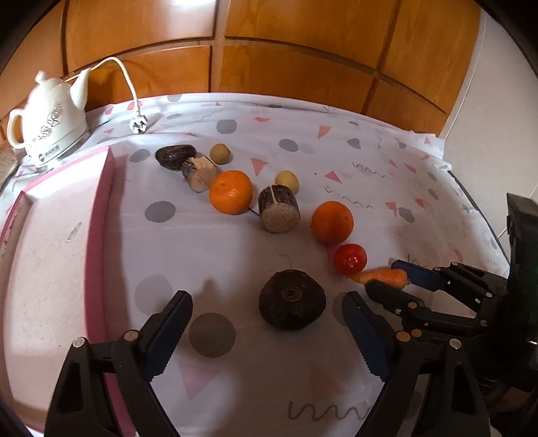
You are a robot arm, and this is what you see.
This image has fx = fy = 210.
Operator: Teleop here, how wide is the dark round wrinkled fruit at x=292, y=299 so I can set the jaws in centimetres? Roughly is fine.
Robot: About 4 cm.
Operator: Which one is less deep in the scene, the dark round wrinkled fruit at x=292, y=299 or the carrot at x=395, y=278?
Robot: The nearer one is the dark round wrinkled fruit.
